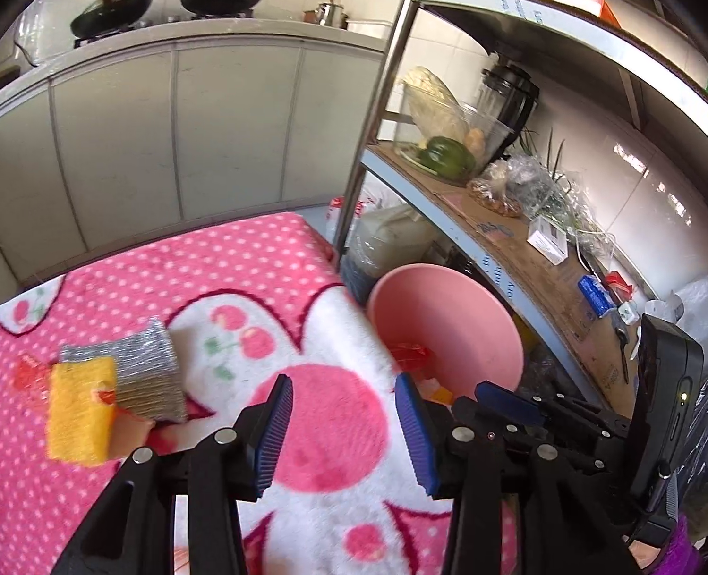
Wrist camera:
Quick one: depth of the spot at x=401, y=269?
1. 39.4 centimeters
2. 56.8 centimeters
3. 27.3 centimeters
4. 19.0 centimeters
1.
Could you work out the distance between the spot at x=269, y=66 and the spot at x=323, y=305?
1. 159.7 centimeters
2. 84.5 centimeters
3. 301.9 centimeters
2.
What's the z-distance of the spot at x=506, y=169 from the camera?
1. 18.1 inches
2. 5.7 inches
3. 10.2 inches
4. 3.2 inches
1.
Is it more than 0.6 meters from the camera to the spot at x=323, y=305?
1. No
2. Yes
1.
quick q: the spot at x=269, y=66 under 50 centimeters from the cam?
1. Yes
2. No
2.
